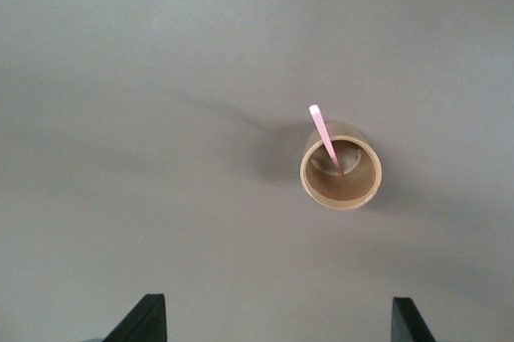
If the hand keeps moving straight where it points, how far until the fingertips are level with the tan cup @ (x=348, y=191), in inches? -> about 11.1 inches
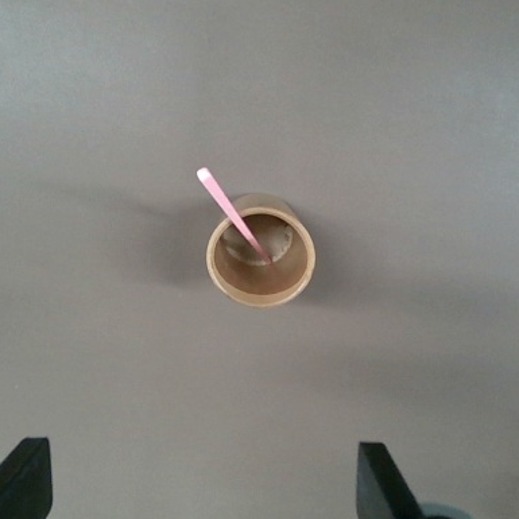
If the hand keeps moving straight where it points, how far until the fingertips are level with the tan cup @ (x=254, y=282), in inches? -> about 12.0 inches
